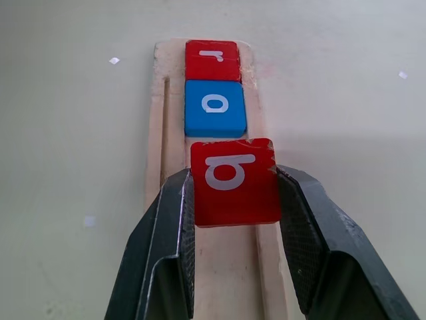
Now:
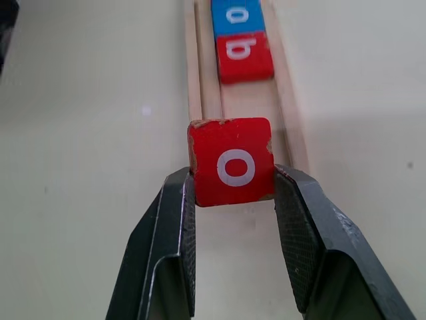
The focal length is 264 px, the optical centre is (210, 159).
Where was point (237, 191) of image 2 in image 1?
moved
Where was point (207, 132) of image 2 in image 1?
moved
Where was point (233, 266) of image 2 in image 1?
out of view
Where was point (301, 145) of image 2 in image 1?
[279, 293]
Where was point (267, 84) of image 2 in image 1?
hidden
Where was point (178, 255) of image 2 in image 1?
on the gripper
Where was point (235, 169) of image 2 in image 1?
moved
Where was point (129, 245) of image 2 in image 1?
on the gripper
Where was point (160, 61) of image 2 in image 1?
[114, 145]
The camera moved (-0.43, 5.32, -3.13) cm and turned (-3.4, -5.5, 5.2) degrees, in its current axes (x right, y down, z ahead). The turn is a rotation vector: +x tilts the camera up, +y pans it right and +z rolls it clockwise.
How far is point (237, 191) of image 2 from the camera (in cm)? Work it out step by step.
Match in image 1: it moved, so can't triangulate
Estimated depth: about 9.8 cm
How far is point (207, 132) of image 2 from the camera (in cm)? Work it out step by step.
Match in image 1: it moved, so can't triangulate
Estimated depth: about 10.0 cm
